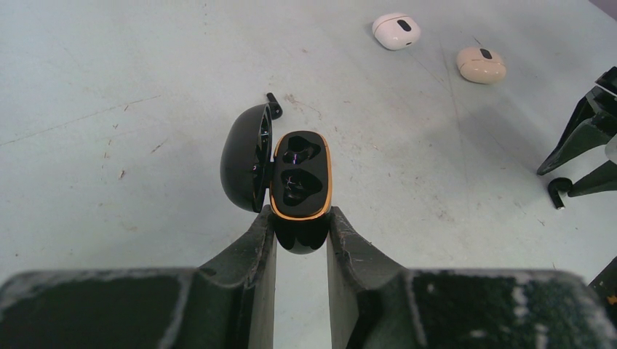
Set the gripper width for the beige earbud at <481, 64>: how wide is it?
Around 53 millimeters
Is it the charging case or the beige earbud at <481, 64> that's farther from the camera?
The beige earbud
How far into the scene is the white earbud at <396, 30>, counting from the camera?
Around 342 millimeters
